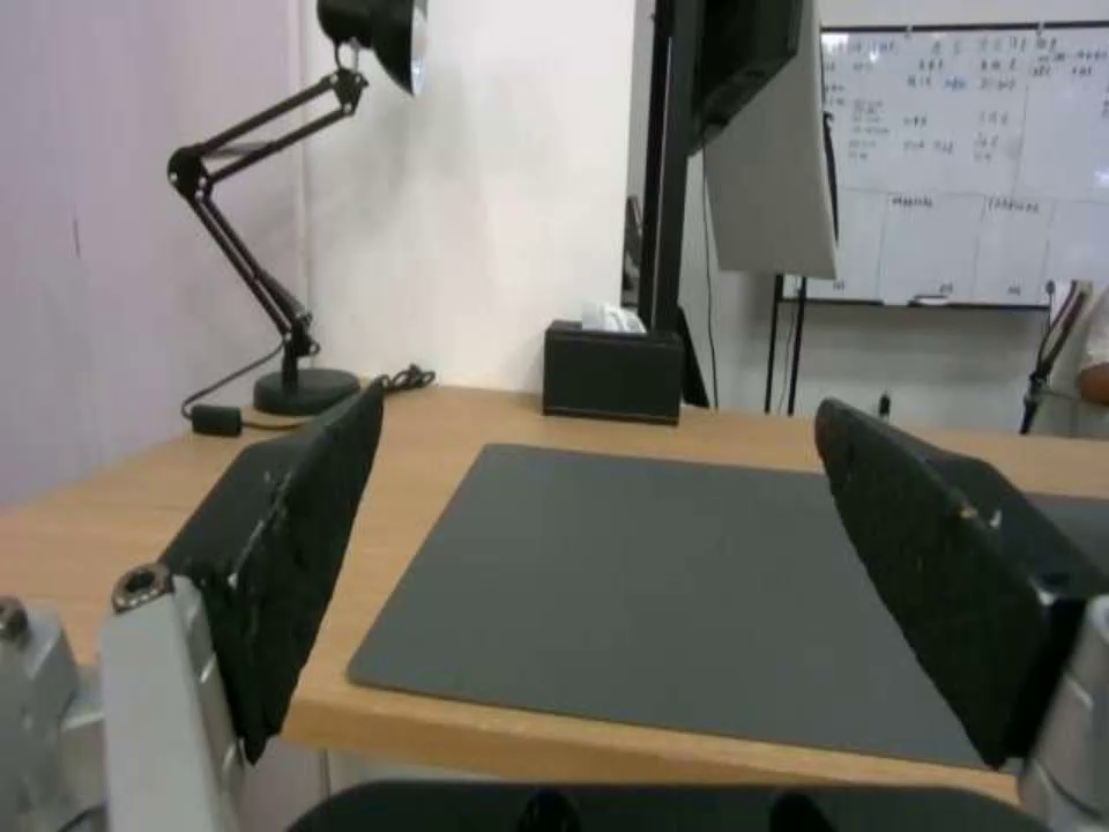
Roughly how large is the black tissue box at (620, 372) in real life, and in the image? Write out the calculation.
Real size ≈ 20.2 cm
Edges: (544, 366), (682, 378)
Size in pixels = √((682 - 544)² + (378 - 366)²) = 139 px
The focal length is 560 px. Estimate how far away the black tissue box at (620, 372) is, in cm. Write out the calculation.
Depth = focal length · real size / size in pixels = 560 · 20.2 / 139 = 81.4 cm
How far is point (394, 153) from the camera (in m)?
0.932
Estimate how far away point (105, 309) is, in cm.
98.7
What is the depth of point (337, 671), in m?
0.346
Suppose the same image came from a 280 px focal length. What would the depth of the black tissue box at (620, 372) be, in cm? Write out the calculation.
Depth = focal length · real size / size in pixels = 280 · 20.2 / 139 = 40.7 cm
